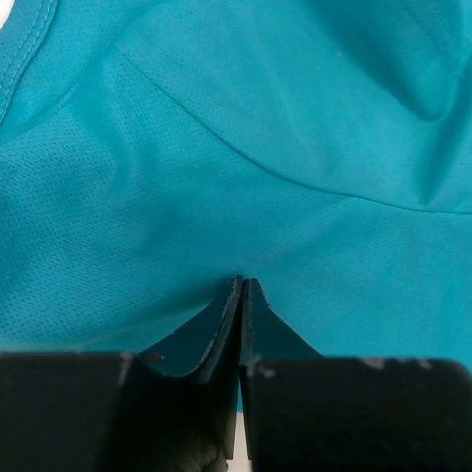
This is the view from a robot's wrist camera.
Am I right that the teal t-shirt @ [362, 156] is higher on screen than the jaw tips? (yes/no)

Yes.

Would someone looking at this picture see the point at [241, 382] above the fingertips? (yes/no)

No.

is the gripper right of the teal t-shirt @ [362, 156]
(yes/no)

No.

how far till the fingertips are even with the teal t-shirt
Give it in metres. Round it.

Roughly 0.05 m.

